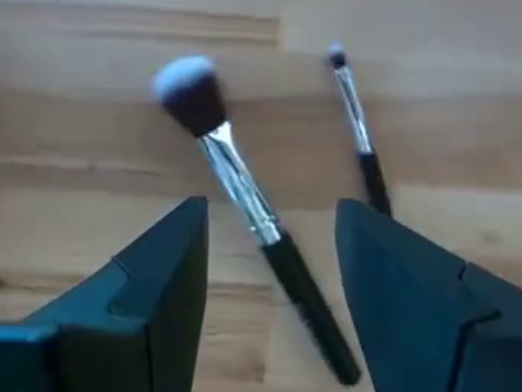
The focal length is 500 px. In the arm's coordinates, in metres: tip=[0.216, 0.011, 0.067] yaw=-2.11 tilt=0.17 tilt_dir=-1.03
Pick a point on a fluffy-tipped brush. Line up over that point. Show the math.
Fluffy-tipped brush: pixel (231, 181)
Going straight down, the gripper lands at: (248, 153)
Offset right in the image ≈ -0.007 m
Offset up in the image ≈ -0.010 m
Image right, in the arm's axes = (cos(yaw), sin(yaw)) = (cos(-2.11), sin(-2.11)) = (-0.513, -0.858)
Image up, in the arm's axes = (-sin(yaw), cos(yaw)) = (0.858, -0.513)
Move = offset right × image right + offset up × image up = -0.007 × (-0.513, -0.858) + (-0.010) × (0.858, -0.513) = (-0.005, 0.011) m
Goal = tip + move = (0.216, 0.011) + (-0.005, 0.011) = (0.211, 0.022) m
Distance to move = √((-0.005)² + 0.011²) = 0.012 m
Lined up to begin with (within 0.02 m)? 0.012 < 0.02, so yes
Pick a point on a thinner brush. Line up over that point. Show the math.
Thinner brush: pixel (363, 144)
Going straight down, the gripper lands at: (248, 153)
Offset right in the image ≈ 0.040 m
Offset up in the image ≈ 0.003 m
Image right, in the arm's axes = (cos(yaw), sin(yaw)) = (cos(-2.11), sin(-2.11)) = (-0.513, -0.858)
Image up, in the arm's axes = (-sin(yaw), cos(yaw)) = (0.858, -0.513)
Move = offset right × image right + offset up × image up = 0.040 × (-0.513, -0.858) + 0.003 × (0.858, -0.513) = (-0.018, -0.036) m
Goal = tip + move = (0.216, 0.011) + (-0.018, -0.036) = (0.198, -0.025) m
Distance to move = √((-0.018)² + (-0.036)²) = 0.040 m
Lined up to begin with (within 0.02 m)? 0.040 ≥ 0.02, so no
